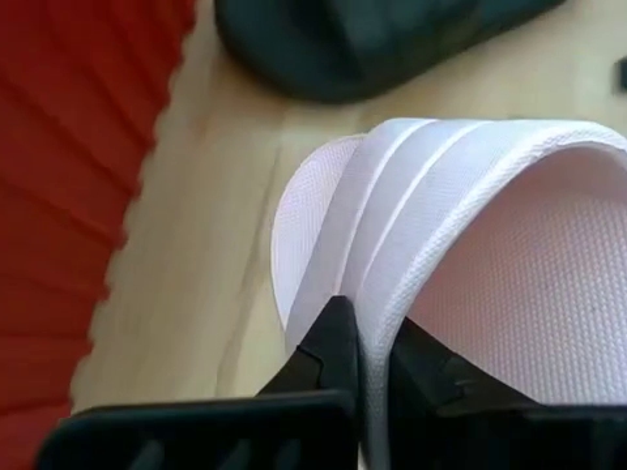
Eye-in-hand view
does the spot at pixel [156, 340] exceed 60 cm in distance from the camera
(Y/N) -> N
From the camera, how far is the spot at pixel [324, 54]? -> Close to 25.6 cm.
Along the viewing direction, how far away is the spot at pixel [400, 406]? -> I'd estimate 7.2 cm.
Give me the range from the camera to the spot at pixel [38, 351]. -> The depth is 19.5 cm.
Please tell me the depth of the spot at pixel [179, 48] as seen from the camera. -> 28.0 cm or so.
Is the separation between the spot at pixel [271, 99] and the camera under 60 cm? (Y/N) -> Y
